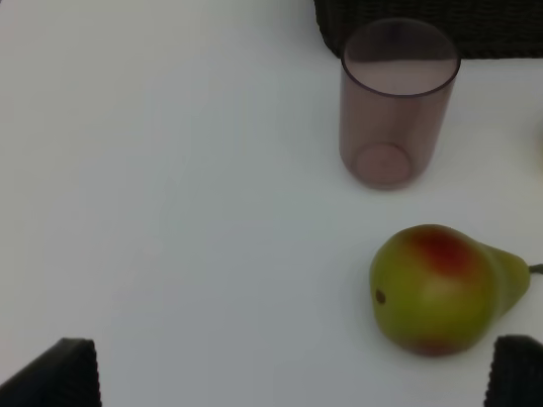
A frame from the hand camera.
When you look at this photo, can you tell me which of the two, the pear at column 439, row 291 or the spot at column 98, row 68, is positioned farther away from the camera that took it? Measured from the camera, the farther of the pear at column 439, row 291 and the spot at column 98, row 68 is the spot at column 98, row 68.
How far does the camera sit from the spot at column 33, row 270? Looking through the camera, the spot at column 33, row 270 is about 34.8 centimetres away.
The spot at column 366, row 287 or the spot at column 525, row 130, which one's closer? Of the spot at column 525, row 130 and the spot at column 366, row 287, the camera is closer to the spot at column 366, row 287.
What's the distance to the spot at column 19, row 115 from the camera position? The distance from the camera to the spot at column 19, row 115 is 41.2 centimetres.
